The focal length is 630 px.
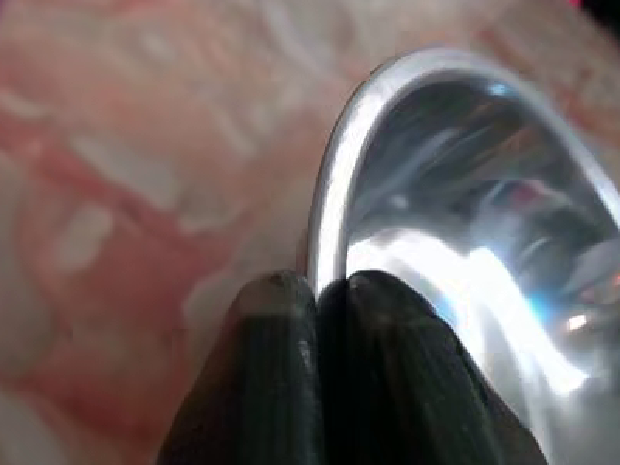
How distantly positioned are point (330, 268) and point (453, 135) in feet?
0.28

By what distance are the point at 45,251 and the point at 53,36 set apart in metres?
0.08

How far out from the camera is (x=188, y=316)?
0.16 m

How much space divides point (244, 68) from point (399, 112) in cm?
12.7

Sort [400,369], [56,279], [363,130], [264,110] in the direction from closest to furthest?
[400,369] → [363,130] → [56,279] → [264,110]

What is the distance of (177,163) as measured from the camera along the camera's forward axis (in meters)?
0.20

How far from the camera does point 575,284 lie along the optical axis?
20.6cm

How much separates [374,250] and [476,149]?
0.04 metres

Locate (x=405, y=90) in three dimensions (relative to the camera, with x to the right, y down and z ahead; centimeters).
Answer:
(2.0, -2.9, 13.4)

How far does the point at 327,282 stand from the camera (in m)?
0.10

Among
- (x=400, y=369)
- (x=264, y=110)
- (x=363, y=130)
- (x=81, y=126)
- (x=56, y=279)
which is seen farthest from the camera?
(x=264, y=110)

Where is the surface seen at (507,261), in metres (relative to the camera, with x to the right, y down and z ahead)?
(0.063, 0.009, 0.204)

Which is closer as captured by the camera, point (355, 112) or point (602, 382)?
point (355, 112)

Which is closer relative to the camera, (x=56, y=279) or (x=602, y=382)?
(x=56, y=279)

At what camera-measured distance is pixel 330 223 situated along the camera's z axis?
4.10 inches

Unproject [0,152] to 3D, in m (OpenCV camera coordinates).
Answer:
(-0.079, -0.020, 0.158)

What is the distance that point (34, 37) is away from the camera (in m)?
0.19

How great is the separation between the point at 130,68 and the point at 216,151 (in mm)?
40

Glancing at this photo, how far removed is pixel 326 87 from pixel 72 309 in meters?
0.18

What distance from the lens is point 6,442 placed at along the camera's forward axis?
11.9 cm

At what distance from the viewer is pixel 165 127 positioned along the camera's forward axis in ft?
0.67

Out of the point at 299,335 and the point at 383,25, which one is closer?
the point at 299,335

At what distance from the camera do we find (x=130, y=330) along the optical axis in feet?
0.49
